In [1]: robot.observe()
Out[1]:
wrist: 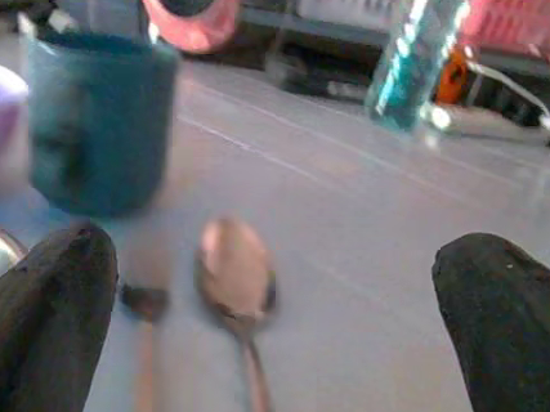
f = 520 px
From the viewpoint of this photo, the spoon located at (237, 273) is 249 mm away.
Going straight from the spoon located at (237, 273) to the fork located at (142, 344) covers 58 mm.
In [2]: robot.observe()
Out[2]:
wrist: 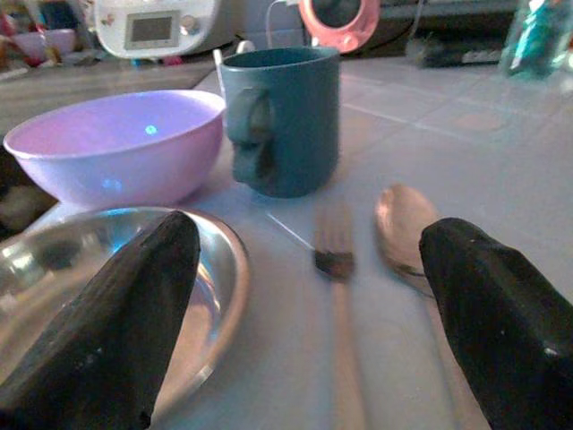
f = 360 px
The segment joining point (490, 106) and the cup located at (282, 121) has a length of 308 mm.
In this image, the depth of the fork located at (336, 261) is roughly 206 mm.
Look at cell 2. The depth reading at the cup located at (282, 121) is 219 mm.
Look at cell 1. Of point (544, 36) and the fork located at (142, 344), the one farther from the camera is point (544, 36).
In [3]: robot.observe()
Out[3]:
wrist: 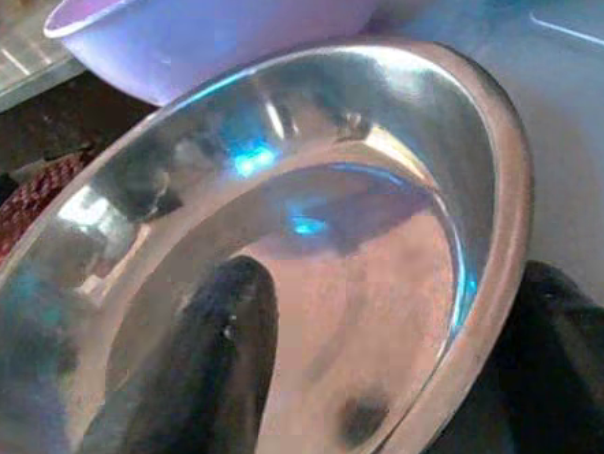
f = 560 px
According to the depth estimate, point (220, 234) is 190 mm from the camera.
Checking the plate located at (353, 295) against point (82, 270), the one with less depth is the plate located at (353, 295).
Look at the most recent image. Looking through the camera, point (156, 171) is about 199 mm away.
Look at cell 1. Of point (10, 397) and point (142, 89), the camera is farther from point (142, 89).
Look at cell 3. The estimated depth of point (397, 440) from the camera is 69 mm.
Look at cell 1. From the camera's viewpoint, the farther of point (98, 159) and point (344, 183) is point (344, 183).
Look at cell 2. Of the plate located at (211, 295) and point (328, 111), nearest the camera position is the plate located at (211, 295).
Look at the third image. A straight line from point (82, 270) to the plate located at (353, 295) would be 108 mm long.
